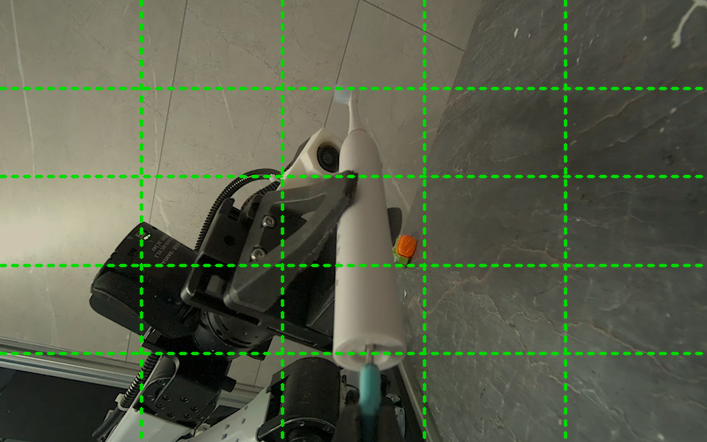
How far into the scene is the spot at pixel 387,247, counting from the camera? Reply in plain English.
The spot at pixel 387,247 sits about 12.3 cm away.
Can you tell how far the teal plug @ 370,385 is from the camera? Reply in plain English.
Looks like 8.7 cm.
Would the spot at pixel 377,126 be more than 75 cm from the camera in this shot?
no
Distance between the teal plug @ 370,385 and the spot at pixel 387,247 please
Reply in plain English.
Roughly 5.0 cm.
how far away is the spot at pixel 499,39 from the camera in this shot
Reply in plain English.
It's roughly 39.1 cm from the lens.
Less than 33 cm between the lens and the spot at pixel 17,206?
no
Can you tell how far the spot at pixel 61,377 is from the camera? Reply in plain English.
About 61.2 cm.
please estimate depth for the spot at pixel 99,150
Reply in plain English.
Close to 55.9 cm.
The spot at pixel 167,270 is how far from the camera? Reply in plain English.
It's about 22.6 cm away.
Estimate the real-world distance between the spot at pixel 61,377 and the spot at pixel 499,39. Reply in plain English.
Approximately 90.2 cm.
